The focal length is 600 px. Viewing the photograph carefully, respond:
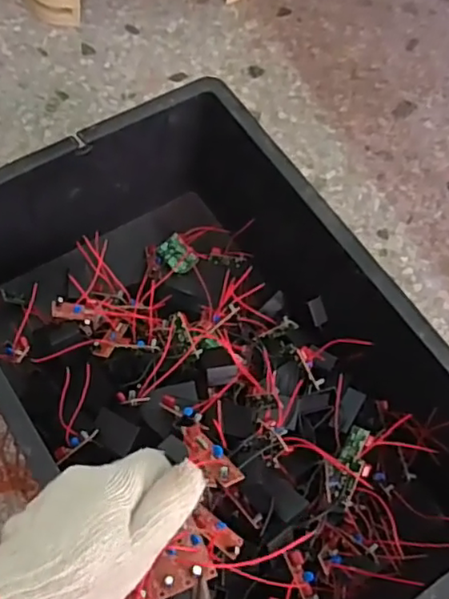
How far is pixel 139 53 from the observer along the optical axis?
3.040ft

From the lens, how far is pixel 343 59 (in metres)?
0.97

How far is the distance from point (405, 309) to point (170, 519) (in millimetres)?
317

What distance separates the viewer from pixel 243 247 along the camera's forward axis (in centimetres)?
73.0

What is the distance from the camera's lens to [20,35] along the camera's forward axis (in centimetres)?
91.6

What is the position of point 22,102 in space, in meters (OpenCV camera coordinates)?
(-0.286, -0.271, 0.847)

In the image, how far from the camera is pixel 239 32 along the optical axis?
3.200 feet

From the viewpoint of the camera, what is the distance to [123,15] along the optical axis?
962 millimetres

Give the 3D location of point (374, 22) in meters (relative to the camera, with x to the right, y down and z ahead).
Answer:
(0.221, -0.419, 1.026)

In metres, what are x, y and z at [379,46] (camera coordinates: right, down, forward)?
(0.226, -0.377, 1.005)

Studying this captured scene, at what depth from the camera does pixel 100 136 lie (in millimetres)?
607

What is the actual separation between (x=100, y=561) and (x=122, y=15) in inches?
34.75

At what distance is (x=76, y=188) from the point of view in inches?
25.05

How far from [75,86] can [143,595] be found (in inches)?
29.57

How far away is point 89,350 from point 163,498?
261mm

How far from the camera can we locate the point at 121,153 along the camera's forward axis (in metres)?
0.64

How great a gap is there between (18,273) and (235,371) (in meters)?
0.30
